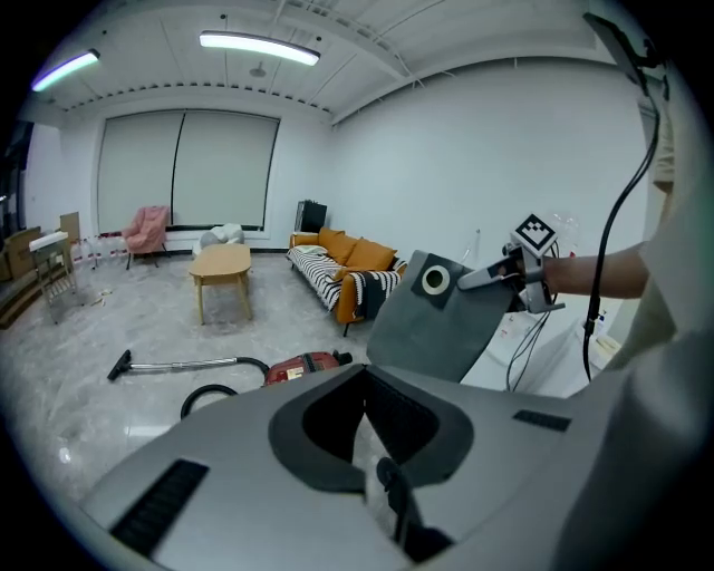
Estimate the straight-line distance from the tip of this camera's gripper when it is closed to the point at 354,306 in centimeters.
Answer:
116.5

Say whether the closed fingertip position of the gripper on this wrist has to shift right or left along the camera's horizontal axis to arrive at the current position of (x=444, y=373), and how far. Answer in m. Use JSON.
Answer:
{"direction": "right", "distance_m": 0.135}

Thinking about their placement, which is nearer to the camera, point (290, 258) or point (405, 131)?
point (405, 131)

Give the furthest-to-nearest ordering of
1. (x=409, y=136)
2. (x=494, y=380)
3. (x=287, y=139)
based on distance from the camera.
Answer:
(x=287, y=139)
(x=409, y=136)
(x=494, y=380)

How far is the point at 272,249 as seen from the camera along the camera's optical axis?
307.5cm

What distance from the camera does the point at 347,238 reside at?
2.008 meters

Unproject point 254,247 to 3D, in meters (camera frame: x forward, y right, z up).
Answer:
(2.895, -2.042, 0.741)

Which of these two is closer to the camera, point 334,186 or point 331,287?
point 331,287

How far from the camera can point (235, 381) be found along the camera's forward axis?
2.549 ft

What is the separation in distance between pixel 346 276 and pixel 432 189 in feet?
3.663

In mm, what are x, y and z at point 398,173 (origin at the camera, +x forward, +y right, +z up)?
(1618, 409, 1222)

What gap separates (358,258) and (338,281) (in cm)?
47.0

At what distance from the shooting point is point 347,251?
73.20 inches

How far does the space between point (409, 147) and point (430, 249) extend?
44.64 inches

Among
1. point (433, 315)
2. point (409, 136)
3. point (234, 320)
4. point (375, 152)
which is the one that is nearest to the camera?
point (433, 315)

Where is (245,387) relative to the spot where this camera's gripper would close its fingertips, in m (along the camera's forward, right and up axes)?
(0.659, -0.666, -0.532)

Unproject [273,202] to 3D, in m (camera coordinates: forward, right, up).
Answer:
(2.735, -1.612, 1.539)

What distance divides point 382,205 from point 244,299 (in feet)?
5.654

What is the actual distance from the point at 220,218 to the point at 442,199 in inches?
137.18

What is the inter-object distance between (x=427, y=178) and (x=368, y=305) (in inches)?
50.34

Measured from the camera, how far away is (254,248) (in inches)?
113.83

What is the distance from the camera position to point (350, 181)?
2321 mm

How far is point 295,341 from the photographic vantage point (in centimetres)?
120.9

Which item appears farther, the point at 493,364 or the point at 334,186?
the point at 334,186

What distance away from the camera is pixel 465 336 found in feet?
0.837

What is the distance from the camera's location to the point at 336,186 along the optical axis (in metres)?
2.667

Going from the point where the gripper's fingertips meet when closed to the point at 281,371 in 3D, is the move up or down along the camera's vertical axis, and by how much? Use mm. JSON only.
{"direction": "down", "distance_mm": 250}
